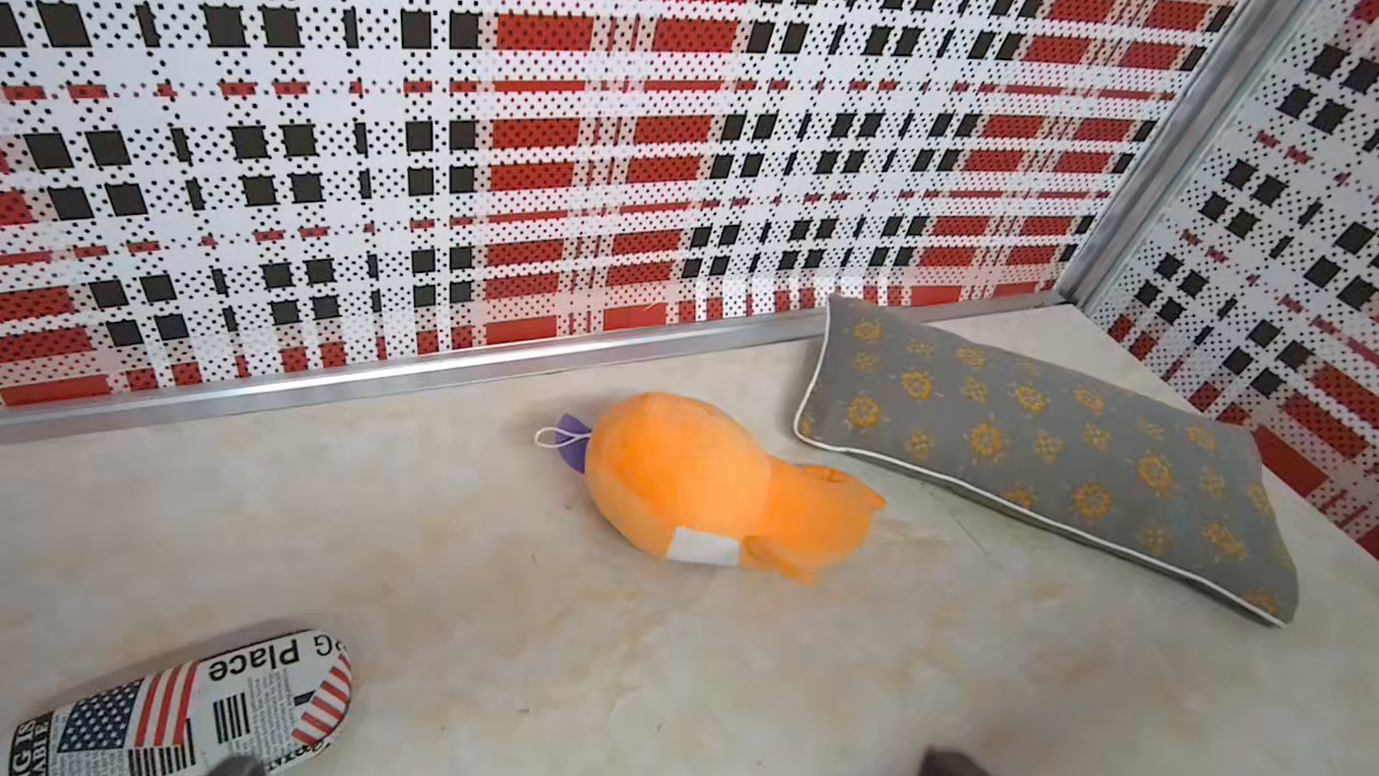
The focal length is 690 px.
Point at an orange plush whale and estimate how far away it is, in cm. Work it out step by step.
Location: (696, 495)
Opposite edges: (591, 433), (840, 561)
Size in the image = sqrt((840 - 591)**2 + (561 - 433)**2) = 280 px
Actual size ~ 18.2 cm
Distance from the camera = focal length * actual size / size in the image = 690 * 18.2 / 280 = 44.9 cm
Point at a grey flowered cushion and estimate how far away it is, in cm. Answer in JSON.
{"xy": [1070, 452], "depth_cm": 52.3}
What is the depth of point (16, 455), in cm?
45.4
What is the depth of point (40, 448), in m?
0.460
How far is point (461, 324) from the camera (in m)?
0.615
